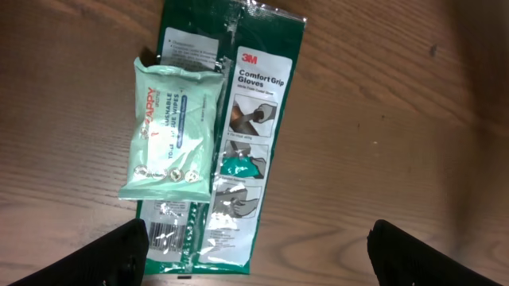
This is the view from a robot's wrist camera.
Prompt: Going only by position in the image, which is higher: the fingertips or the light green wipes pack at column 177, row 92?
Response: the light green wipes pack at column 177, row 92

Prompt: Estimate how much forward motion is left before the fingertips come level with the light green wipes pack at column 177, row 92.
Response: 15 centimeters

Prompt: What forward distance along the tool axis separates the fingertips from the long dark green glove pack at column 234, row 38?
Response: 20 centimeters

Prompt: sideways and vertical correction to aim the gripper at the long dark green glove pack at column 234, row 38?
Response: 2 centimeters left and 5 centimeters up

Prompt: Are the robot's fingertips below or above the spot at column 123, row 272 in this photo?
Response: above

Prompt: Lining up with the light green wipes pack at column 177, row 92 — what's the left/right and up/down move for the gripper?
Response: 7 centimeters left and 1 centimeter up

